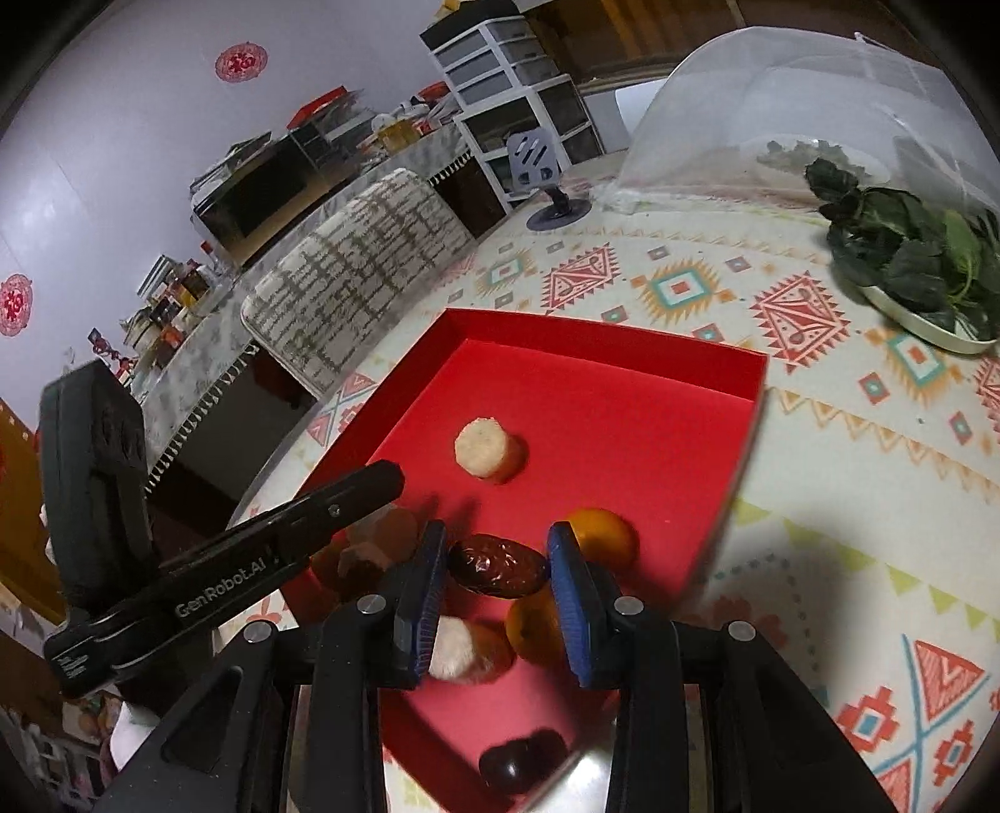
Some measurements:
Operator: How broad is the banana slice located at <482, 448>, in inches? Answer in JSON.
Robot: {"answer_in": 1.5}
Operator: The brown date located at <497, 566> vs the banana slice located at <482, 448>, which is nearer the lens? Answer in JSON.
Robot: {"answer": "brown date"}
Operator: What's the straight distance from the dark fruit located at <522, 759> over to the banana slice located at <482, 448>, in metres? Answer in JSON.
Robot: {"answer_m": 0.150}
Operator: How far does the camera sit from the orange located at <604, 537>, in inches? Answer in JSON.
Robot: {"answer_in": 5.5}
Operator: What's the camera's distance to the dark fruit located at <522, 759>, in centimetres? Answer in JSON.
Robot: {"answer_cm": 10.2}
